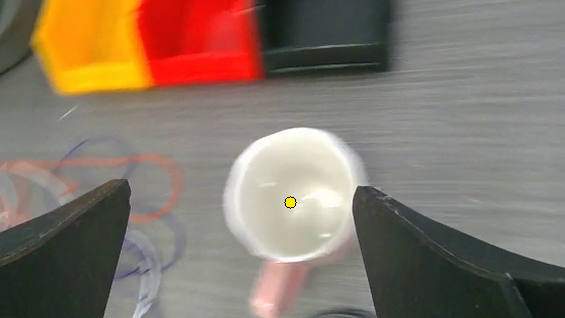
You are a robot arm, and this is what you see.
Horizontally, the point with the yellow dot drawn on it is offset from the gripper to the right.
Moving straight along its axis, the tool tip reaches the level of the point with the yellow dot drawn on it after 8 centimeters.
